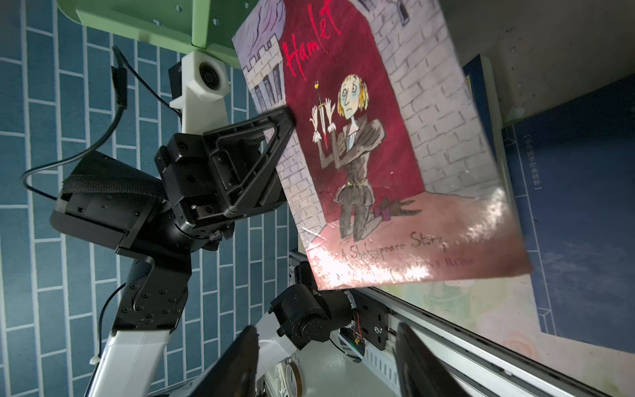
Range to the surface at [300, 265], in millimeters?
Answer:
About 584 millimeters
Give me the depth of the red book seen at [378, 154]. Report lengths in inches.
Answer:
About 4.8 inches
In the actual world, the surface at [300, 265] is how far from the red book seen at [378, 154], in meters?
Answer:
About 0.500 meters
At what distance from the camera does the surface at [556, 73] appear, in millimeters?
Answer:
About 200 millimeters
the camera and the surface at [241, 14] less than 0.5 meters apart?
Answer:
Yes
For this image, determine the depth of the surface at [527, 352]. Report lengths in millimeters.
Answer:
About 220 millimeters
